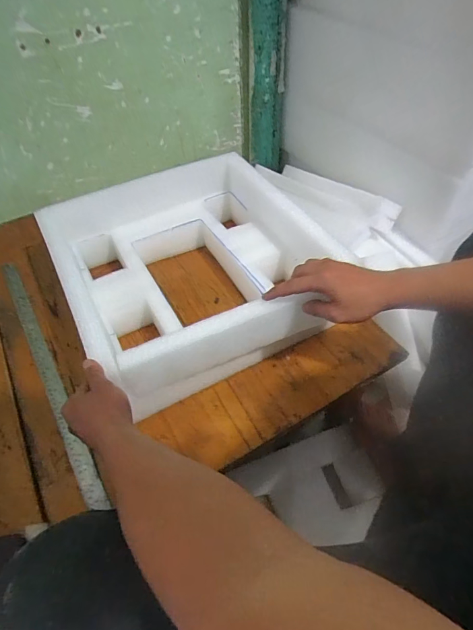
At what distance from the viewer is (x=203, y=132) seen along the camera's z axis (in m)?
1.031

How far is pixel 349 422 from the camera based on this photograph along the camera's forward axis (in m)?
0.797

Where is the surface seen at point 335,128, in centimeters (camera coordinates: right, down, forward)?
(28.3, -53.4, 110.4)

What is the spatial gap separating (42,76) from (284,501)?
0.936 meters

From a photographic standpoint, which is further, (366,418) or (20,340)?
(366,418)

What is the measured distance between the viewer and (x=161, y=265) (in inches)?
31.86

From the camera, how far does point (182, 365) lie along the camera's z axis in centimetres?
54.1

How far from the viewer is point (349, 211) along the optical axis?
2.824 feet

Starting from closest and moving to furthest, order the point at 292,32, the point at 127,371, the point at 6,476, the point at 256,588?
the point at 256,588
the point at 127,371
the point at 6,476
the point at 292,32

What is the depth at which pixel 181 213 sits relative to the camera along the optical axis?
793 mm

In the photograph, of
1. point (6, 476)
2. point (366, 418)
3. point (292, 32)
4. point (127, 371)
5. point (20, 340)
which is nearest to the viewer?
point (127, 371)

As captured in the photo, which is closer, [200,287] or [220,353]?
[220,353]

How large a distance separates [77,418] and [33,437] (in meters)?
0.217

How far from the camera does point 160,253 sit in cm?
80.4

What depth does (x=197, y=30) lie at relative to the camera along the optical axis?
0.838m

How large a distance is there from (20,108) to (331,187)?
0.685 m

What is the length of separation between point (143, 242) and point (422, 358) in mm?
593

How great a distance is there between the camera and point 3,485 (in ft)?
1.768

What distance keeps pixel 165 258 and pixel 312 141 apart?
60.3cm

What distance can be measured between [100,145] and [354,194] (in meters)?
0.607

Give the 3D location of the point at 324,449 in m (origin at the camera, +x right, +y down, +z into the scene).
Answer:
(0.178, 0.273, 0.778)

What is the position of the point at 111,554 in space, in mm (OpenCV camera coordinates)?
(-96, 184, 295)
